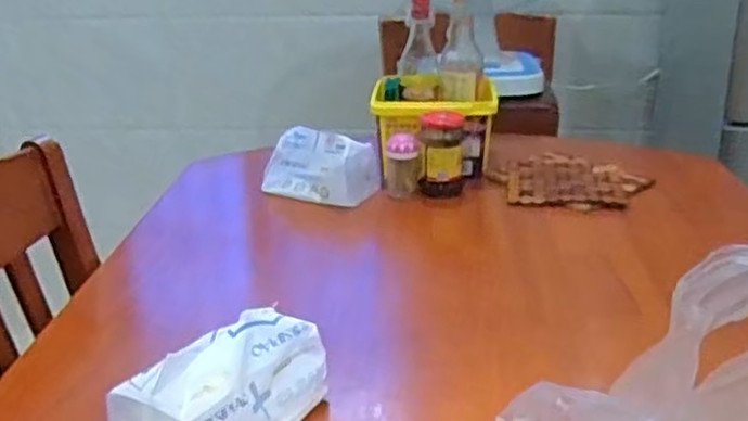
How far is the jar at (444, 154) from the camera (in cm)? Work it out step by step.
Edge pixels: (442, 111), (439, 198)
Real size ≈ 12.7 cm
Apparent size = sqrt((442 - 439)^2 + (198 - 111)^2) = 87 px
Focal length ≈ 750 px
Distance = focal length * real size / apparent size = 750 * 12.7 / 87 = 109.5 cm
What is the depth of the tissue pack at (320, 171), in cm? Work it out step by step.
Edge pixels: (267, 163), (380, 185)
Real size ≈ 16.8 cm
Apparent size = sqrt((380 - 267)^2 + (185 - 163)^2) = 115 px
Distance = focal length * real size / apparent size = 750 * 16.8 / 115 = 109.6 cm
